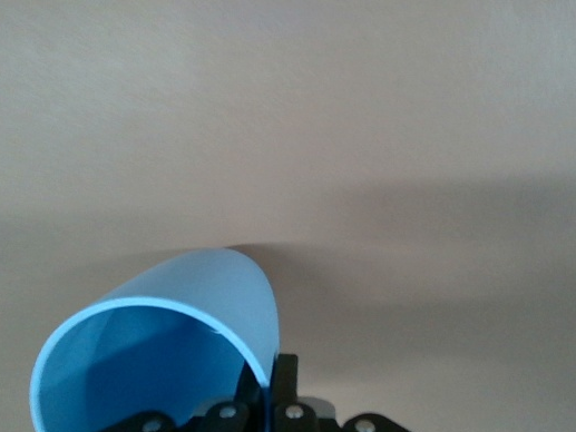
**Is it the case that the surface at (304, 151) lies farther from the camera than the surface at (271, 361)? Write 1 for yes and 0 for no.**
1

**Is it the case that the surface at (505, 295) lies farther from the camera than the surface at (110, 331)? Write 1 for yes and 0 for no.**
1

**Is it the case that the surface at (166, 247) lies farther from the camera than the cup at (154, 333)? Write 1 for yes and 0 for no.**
1

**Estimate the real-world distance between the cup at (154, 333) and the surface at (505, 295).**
0.194 meters

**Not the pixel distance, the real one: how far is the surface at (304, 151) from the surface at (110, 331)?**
0.128 meters

